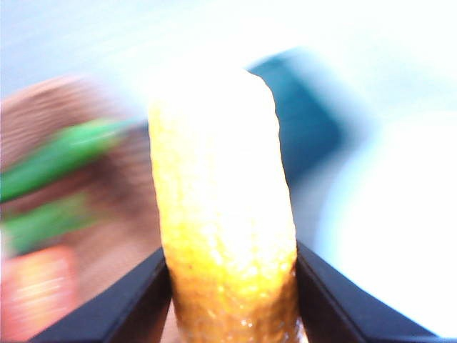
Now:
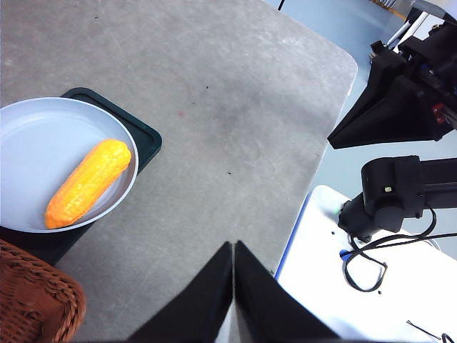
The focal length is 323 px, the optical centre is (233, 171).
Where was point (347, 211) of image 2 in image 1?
out of view
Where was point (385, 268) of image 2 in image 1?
out of view
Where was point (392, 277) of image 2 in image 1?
out of view
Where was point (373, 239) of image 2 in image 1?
out of view
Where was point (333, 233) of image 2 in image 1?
out of view
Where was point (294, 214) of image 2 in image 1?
out of view
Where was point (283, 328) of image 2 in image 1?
on the gripper
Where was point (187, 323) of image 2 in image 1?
on the gripper
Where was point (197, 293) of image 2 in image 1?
on the gripper
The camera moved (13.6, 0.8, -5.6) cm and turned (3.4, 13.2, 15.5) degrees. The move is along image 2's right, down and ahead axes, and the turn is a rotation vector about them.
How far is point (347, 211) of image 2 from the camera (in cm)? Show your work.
In image 1: out of view, so can't triangulate
Estimated depth ≈ 52.1 cm
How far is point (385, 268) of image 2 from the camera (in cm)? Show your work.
In image 1: out of view, so can't triangulate
Estimated depth ≈ 51.4 cm
